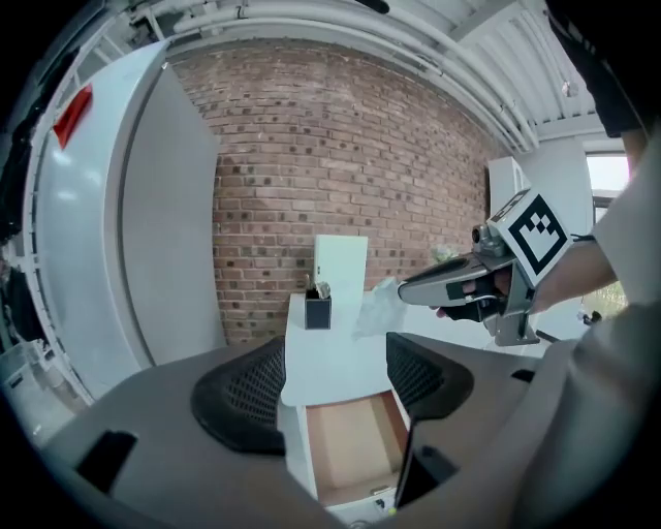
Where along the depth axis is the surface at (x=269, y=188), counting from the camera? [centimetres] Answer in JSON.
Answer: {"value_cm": 68.3}
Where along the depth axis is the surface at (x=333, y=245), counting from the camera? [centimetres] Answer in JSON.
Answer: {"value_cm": 68.1}
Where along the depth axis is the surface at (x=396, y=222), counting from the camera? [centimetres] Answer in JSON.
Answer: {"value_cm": 88.6}
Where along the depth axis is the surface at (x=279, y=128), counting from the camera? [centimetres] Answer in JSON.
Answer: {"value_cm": 62.5}
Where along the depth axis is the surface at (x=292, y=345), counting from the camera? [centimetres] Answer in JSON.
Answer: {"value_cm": 42.0}
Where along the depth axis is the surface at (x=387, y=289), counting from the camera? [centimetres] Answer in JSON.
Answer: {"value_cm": 19.7}
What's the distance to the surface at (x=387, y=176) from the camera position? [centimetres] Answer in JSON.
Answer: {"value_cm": 81.6}
